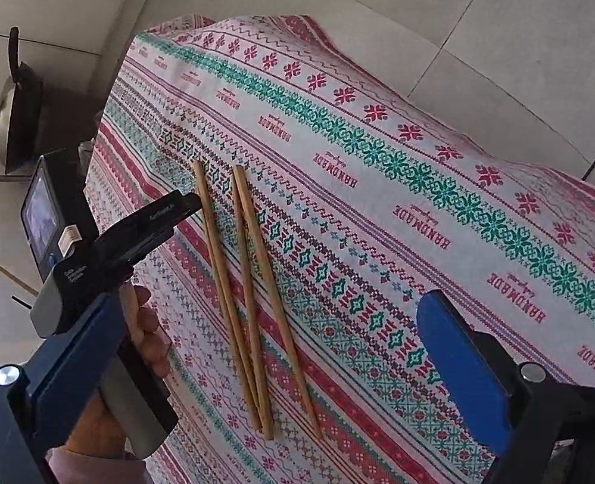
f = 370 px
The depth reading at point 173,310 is 16 inches.
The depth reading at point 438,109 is 18 inches.
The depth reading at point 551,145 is 14 inches.
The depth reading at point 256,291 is 12 inches.
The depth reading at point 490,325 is 7 inches.
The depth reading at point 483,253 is 7 inches.
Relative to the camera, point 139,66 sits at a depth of 17 inches.
